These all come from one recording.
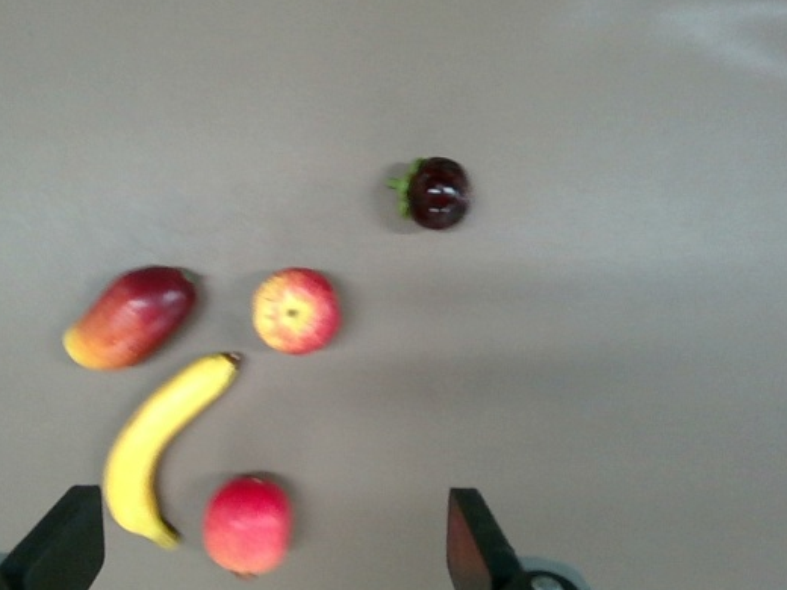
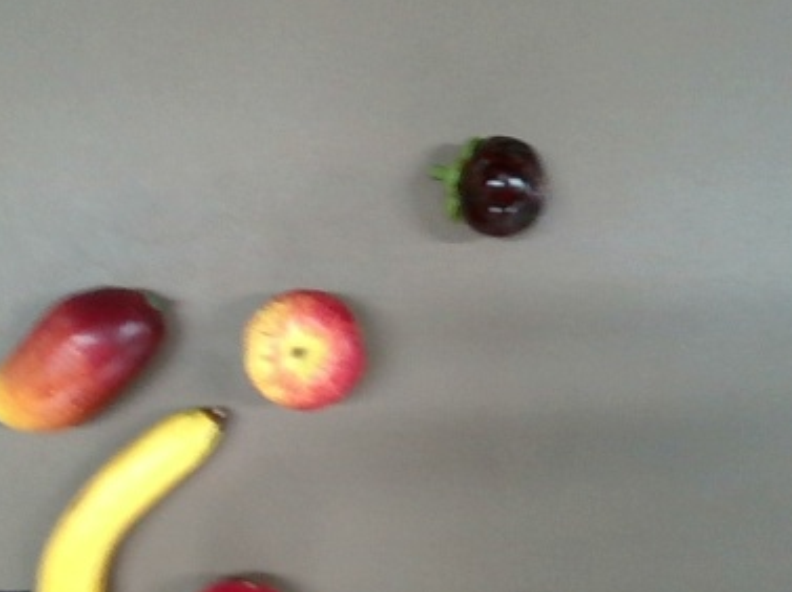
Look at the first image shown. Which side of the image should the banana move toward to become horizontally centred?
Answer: right
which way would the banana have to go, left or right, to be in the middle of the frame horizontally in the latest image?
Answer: right
